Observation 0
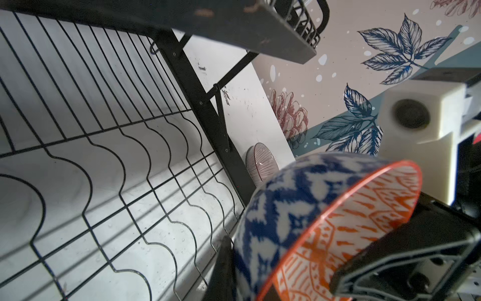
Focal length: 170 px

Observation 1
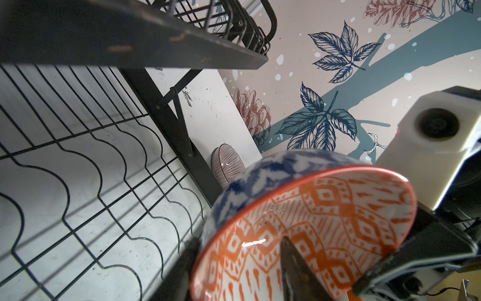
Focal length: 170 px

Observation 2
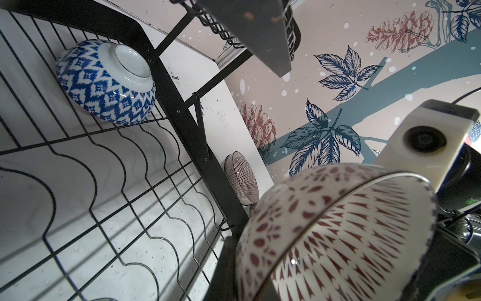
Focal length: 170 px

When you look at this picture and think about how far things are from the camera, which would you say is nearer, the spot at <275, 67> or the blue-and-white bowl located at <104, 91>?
The spot at <275, 67>
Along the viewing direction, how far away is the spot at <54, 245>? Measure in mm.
152 mm
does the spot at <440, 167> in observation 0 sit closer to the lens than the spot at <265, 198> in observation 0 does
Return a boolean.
False
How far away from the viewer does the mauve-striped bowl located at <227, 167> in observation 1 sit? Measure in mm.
419 mm
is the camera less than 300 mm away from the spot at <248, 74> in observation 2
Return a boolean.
False
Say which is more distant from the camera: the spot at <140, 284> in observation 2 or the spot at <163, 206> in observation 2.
The spot at <163, 206> in observation 2
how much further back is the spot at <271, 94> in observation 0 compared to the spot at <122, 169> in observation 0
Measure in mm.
578 mm
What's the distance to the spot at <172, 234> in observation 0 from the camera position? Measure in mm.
236 mm
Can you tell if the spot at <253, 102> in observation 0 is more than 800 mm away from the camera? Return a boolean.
False
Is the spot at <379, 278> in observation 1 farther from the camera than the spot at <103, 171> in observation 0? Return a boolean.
False
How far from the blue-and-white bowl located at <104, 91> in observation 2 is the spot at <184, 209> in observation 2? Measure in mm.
196 mm
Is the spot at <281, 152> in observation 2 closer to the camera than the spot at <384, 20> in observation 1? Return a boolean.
False
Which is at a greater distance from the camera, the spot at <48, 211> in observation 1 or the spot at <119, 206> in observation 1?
The spot at <119, 206> in observation 1
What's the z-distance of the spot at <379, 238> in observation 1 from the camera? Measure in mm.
103 mm
